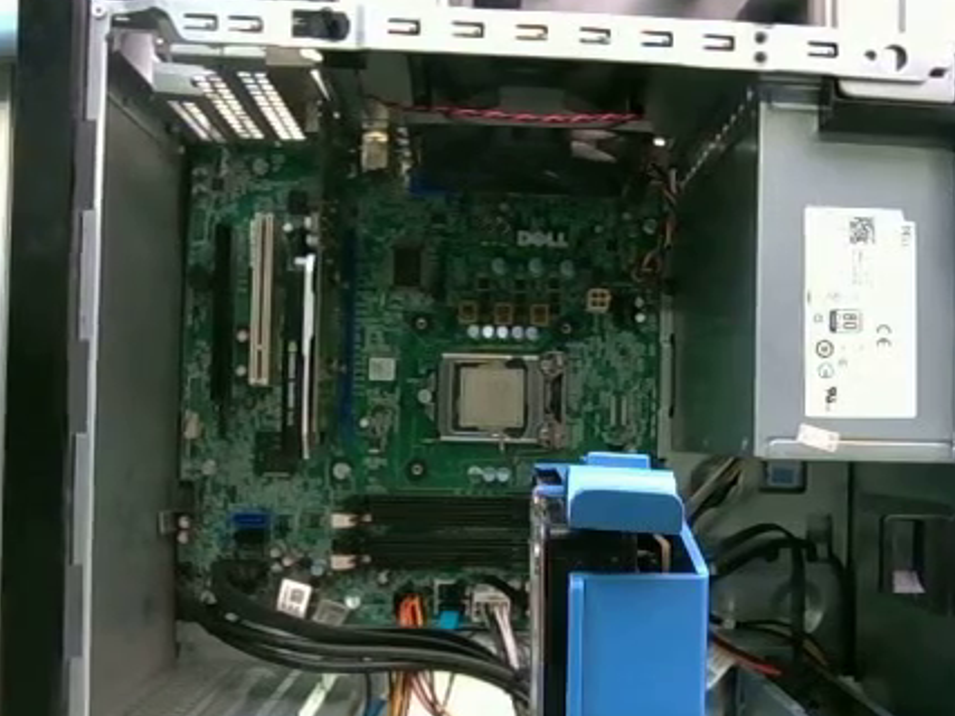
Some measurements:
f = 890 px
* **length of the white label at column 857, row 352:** 7.8 cm.
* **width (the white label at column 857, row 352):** 4.2 cm.
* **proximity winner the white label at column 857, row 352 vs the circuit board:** The white label.
